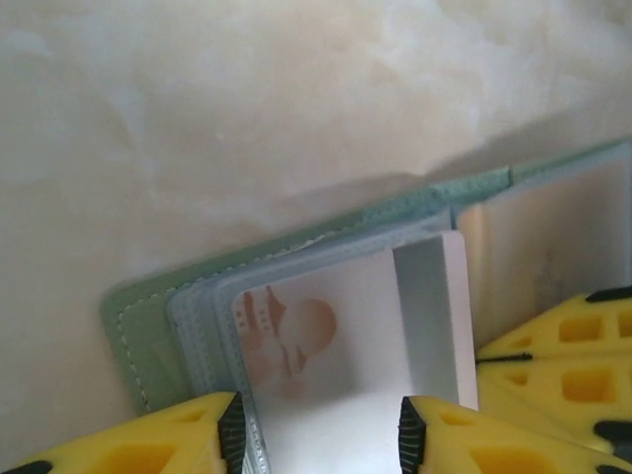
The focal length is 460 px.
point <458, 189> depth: 12.3 cm.
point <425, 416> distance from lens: 7.8 cm.
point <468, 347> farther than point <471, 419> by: 3.2 cm.
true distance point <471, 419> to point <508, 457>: 0.9 cm.
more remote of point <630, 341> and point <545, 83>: Point <545, 83>.
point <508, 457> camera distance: 6.9 cm.
